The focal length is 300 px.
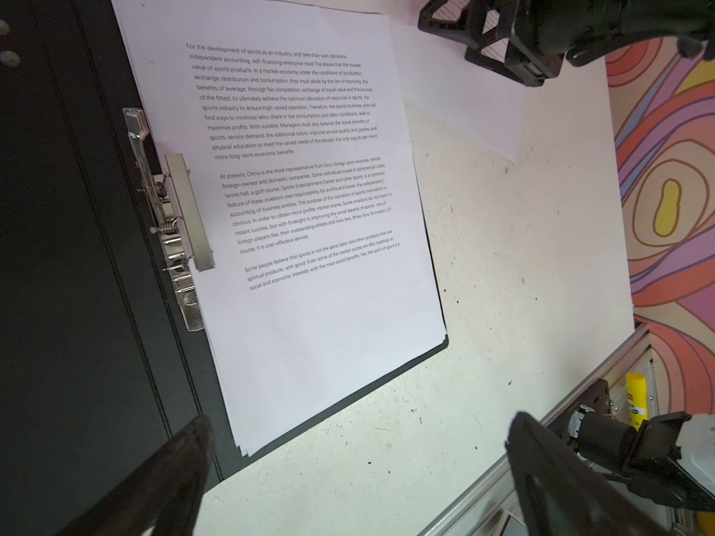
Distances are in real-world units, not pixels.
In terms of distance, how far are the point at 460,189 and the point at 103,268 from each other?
322 mm

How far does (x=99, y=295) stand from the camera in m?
0.18

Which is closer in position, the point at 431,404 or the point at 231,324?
the point at 231,324

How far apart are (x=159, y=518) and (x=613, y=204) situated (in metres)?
0.69

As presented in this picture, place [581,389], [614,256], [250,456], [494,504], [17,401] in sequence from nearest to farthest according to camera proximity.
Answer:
[17,401]
[250,456]
[494,504]
[581,389]
[614,256]

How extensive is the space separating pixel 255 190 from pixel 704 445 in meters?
0.51

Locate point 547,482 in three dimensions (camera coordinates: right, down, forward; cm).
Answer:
(4.5, 4.7, 7.1)

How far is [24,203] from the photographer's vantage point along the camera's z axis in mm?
165

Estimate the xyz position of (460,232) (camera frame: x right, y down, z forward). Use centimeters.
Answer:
(11.6, -3.7, 33.6)

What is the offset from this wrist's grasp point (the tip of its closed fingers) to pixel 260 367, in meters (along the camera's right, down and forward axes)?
(-0.073, 0.021, 0.134)

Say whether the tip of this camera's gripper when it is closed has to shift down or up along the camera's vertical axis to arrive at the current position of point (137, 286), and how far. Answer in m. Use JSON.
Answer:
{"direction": "up", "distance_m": 0.038}

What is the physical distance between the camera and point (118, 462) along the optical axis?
18.8 cm

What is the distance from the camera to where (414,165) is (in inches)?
11.84

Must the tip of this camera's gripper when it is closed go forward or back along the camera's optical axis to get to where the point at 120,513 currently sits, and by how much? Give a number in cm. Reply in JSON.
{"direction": "back", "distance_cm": 3.1}

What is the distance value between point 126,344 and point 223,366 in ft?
0.20

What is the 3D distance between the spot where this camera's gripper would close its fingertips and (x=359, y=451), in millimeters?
209

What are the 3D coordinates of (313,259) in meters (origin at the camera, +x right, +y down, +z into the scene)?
(-0.036, -0.007, 0.251)

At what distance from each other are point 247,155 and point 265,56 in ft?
0.25

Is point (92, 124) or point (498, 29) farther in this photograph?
point (498, 29)

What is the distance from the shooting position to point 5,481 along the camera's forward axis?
165 mm

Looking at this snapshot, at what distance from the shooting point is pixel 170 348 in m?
0.20

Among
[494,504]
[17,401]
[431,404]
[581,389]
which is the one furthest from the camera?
[581,389]

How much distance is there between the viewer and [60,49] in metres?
0.17

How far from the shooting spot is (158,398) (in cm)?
19.8

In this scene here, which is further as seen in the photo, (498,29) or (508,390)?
(508,390)

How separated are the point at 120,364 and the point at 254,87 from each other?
0.657 ft

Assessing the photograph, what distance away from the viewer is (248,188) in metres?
0.22
